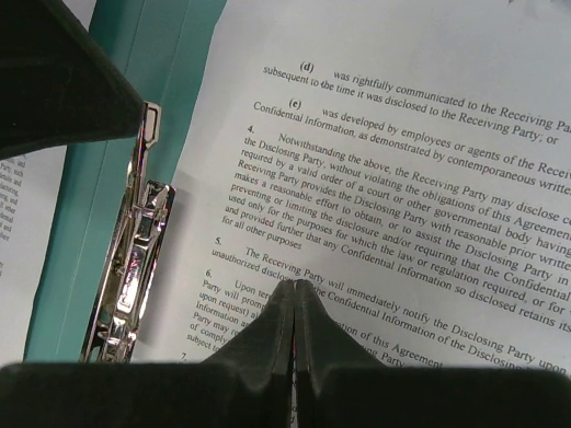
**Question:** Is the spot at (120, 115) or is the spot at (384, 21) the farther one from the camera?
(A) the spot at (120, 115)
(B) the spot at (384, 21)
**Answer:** (B) the spot at (384, 21)

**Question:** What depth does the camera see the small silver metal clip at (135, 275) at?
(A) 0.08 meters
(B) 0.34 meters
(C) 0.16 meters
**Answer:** (C) 0.16 meters

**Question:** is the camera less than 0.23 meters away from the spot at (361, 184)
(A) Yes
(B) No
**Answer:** (A) Yes

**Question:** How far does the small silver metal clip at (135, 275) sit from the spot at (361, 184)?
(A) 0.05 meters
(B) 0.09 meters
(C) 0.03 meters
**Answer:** (B) 0.09 meters

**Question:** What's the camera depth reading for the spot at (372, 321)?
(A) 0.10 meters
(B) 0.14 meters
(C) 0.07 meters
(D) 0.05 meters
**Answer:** (B) 0.14 meters

